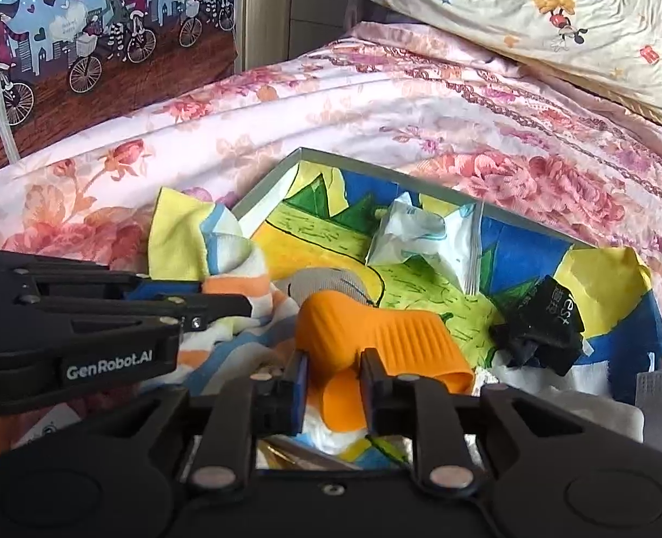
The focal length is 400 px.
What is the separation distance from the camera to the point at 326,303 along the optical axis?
149 millimetres

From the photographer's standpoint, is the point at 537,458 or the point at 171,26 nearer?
the point at 537,458

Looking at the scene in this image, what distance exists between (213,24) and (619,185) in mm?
1095

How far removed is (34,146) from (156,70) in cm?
37.9

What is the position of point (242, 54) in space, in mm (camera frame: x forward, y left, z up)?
(1189, 294, 714)

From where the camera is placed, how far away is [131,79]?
82.9cm

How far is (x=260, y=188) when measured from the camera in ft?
0.869

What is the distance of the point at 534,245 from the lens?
0.250m

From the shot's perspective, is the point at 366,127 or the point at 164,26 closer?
the point at 366,127

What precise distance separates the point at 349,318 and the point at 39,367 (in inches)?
4.29

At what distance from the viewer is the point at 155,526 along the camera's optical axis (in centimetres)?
4.4

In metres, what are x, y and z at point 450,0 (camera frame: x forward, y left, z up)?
(0.756, -0.268, 0.626)

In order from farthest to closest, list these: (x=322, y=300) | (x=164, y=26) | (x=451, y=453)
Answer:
(x=164, y=26) > (x=322, y=300) > (x=451, y=453)

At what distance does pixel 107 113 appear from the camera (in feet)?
2.667

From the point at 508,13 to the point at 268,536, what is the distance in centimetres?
100.9

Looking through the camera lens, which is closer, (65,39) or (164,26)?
(65,39)

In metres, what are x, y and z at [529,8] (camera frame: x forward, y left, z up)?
(0.708, -0.445, 0.608)

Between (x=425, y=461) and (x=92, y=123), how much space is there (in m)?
0.998

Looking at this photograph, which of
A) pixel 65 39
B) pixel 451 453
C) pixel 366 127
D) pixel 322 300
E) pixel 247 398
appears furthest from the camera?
pixel 65 39

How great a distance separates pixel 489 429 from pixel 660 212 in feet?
1.488

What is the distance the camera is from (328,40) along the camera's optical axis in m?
1.303

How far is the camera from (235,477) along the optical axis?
57 mm

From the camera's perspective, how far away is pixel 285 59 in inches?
54.63
